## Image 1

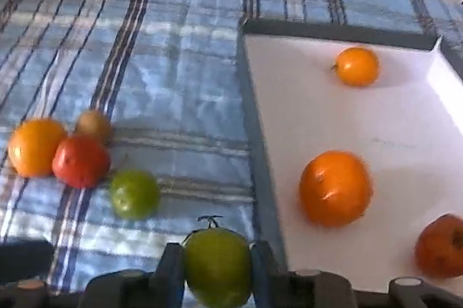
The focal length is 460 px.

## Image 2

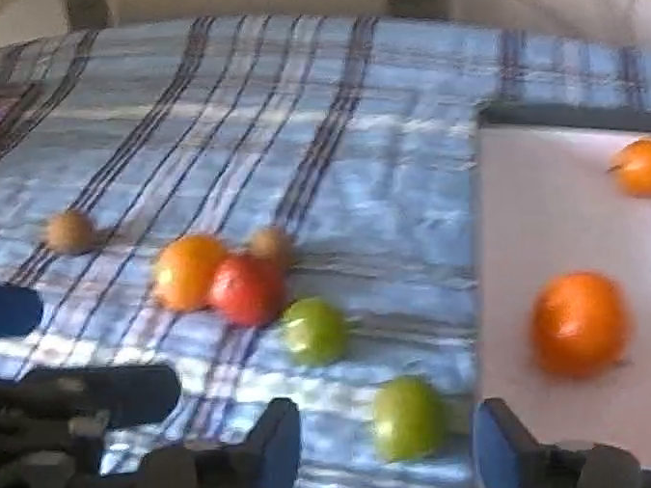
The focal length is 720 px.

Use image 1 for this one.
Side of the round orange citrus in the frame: right.
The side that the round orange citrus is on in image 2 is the right.
